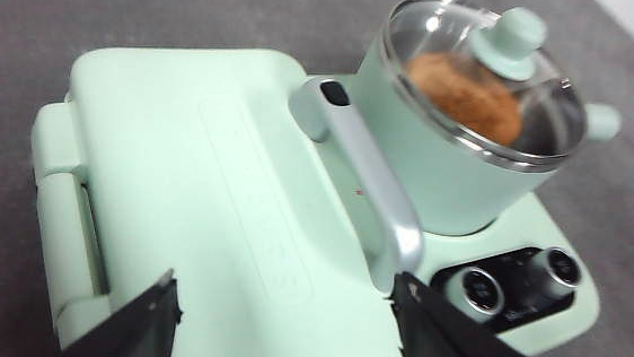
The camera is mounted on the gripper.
Query: Which way to the mint-green knob from the tool tip, left or right? Reply in plain English.
Result: Hmm, right.
Query: Along the approach axis only, how far from the fingertips to the lid? No need to be exact. Reply in plain English.
Result: 9 inches or so.
Query: Estimate the left/right move needed to align the gripper with the lid. No need to be exact. Reply in plain English.
Result: Roughly 5 inches to the right.
